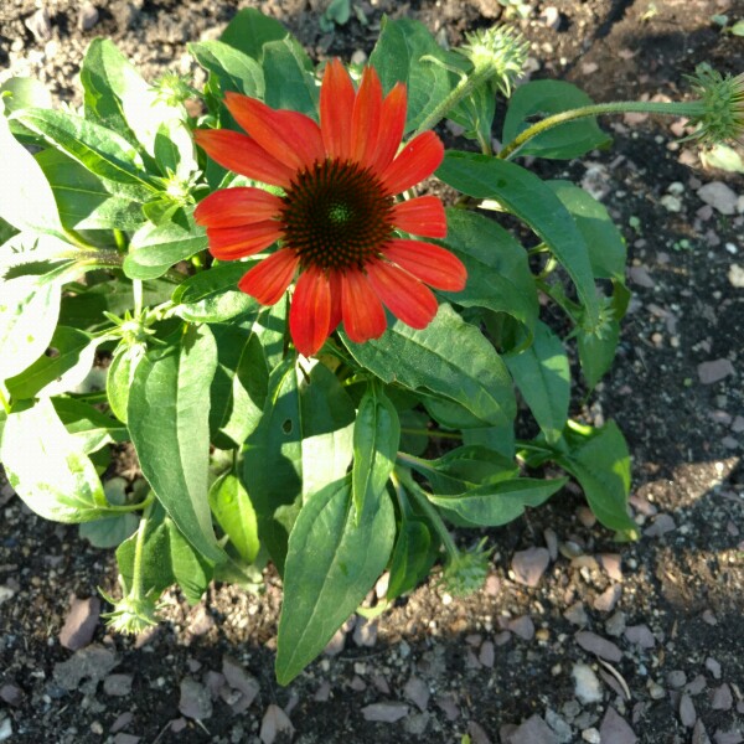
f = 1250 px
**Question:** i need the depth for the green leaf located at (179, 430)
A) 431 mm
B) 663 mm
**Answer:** A

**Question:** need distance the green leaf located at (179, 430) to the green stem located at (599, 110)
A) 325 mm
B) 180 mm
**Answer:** B

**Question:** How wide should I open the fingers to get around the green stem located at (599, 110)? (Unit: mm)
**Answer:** 3 mm

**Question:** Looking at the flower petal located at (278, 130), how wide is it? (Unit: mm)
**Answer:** 15 mm

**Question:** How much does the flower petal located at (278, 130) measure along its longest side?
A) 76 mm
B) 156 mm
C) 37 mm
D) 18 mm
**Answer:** C

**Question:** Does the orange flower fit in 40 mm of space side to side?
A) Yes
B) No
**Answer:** B

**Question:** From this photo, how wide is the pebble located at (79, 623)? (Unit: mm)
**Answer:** 13 mm

